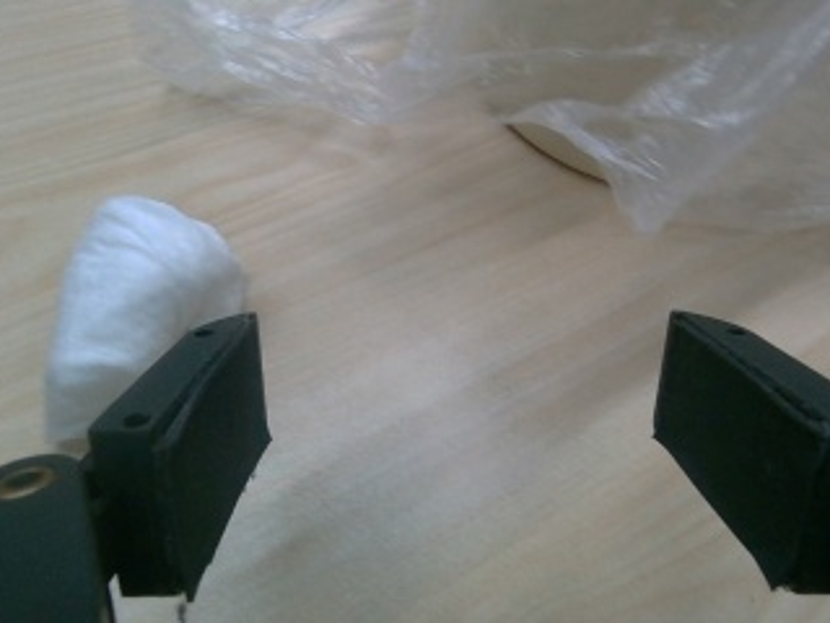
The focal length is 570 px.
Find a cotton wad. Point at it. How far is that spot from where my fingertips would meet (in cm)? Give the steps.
Where the fingertips would meet: pixel (455, 349), depth ≈ 11.4 cm
Cotton wad: pixel (136, 305), depth ≈ 12.4 cm
Ahead = object depth − fingertip depth = 12.4 − 11.4 = 1.0 cm
Right of the fingertips ≈ -6.9 cm
Down from the fingertips ≈ -0.9 cm
Straight-line distance = √(ahead² + right² + down²) = √(1.0² + (-6.9)² + (-0.9)²) = 7.0 cm
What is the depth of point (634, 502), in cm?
14.3
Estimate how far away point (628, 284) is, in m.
0.18
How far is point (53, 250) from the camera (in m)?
0.17
